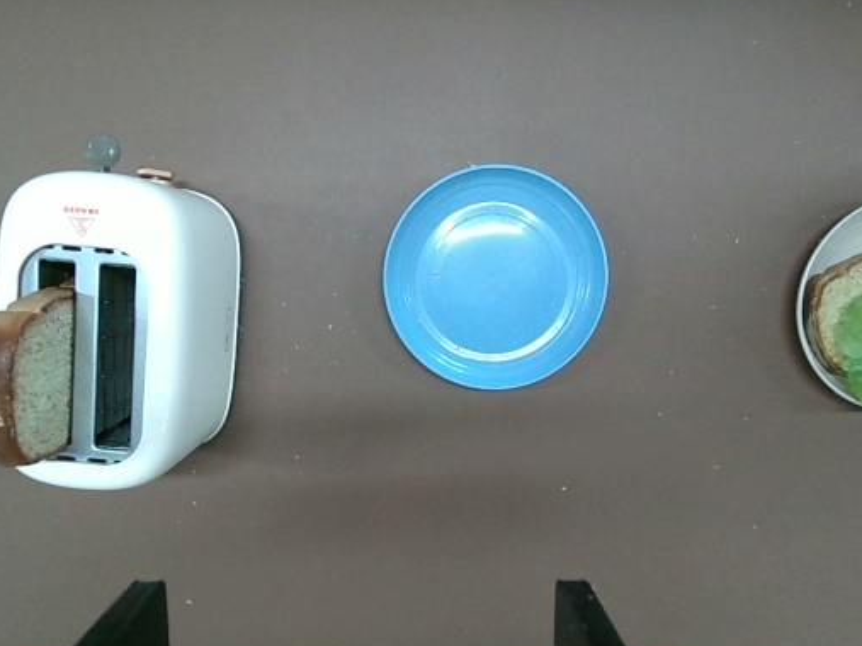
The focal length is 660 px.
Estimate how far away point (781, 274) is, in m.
0.607
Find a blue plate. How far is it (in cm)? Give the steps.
Pixel: (495, 260)
Edges: (496, 165), (496, 388)
Size in pixels = 388 - 165 = 223 px
Physical size ~ 19.7 cm
Distance = focal length * physical size / size in pixels = 660 * 19.7 / 223 = 58.3 cm
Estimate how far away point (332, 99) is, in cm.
58.5
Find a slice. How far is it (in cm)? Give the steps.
Pixel: (28, 347)
Edges: (26, 296), (26, 463)
Size in pixels = 463 - 296 = 167 px
Physical size ~ 10.3 cm
Distance = focal length * physical size / size in pixels = 660 * 10.3 / 167 = 40.7 cm
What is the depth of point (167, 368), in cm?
45.2
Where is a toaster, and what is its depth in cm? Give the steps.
Pixel: (148, 245)
Edges: (118, 174), (118, 488)
Size in pixels = 488 - 174 = 314 px
Physical size ~ 21.7 cm
Distance = focal length * physical size / size in pixels = 660 * 21.7 / 314 = 45.6 cm
